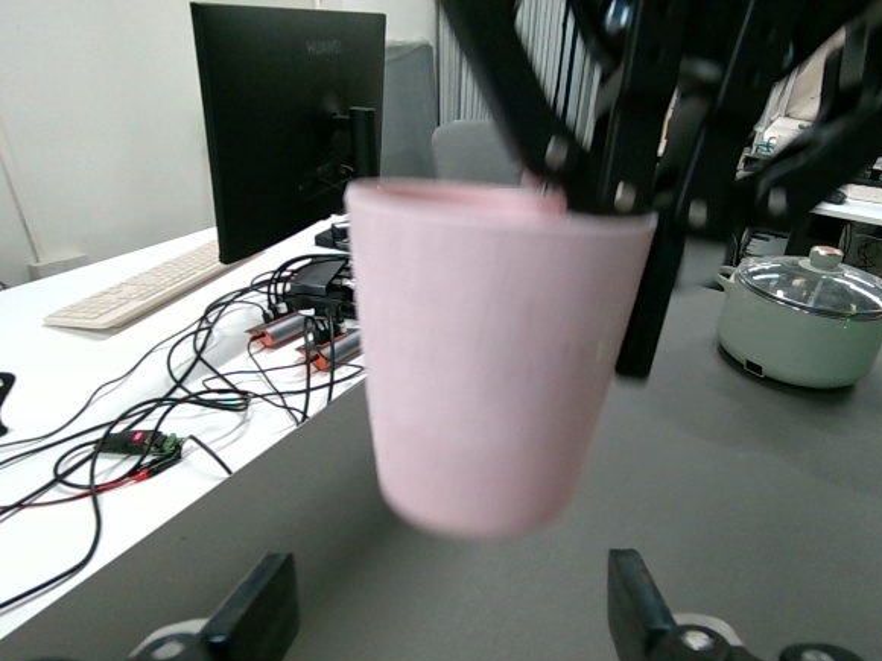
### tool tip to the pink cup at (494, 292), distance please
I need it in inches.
3.4 in

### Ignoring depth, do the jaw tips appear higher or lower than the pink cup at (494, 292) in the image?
lower

